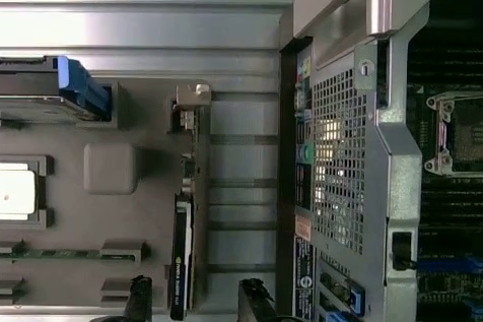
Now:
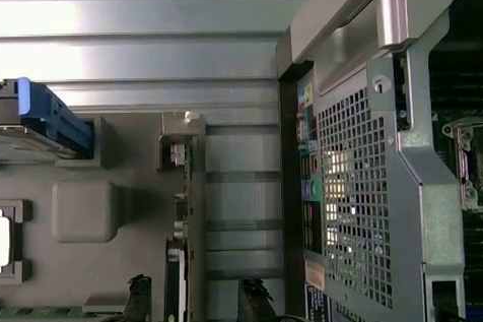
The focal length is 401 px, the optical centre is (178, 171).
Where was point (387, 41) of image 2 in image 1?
[373, 30]
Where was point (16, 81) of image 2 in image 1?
[55, 58]
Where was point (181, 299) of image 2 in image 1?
[187, 244]
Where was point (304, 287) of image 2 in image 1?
[294, 239]
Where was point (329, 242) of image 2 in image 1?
[316, 199]
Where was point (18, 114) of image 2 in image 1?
[58, 87]
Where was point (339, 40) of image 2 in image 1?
[338, 17]
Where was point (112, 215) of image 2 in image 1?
[134, 173]
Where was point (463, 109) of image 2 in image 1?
[448, 83]
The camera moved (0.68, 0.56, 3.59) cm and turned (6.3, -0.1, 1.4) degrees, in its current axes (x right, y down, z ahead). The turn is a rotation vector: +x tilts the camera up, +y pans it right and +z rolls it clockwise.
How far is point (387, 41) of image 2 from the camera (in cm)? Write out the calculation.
Match in image 1: (373, 30)
Lens distortion: small
With the camera's turn undone = (373, 30) rotated by (-6.3, 0.1, -1.4) degrees = (365, 73)
Parallax in y = 73 − 41 = 32 px
Pixels from centre = 73 − 171 = -98 px
Depth = (focal length × move down − pixels from centre × move ahead) ÷ parallax = (401 × 0.56 − (-98) × 3.59) ÷ 32 = (224.56 − (-351.82)) ÷ 32 = 576.38 ÷ 32 = 18.0 cm
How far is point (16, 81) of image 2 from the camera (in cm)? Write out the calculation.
Match in image 1: (55, 58)
Lens distortion: small
With the camera's turn undone = (55, 58) rotated by (-6.3, 0.1, -1.4) degrees = (57, 107)
Parallax in x = 57 − 16 = 41 px
Pixels from centre = 57 − 178 = -121 px
Depth = (focal length × move right − pixels from centre × move ahead) ÷ parallax = (401 × 0.68 − (-121) × 3.59) ÷ 41 = (272.68 − (-434.39)) ÷ 41 = 707.07 ÷ 41 = 17.2 cm
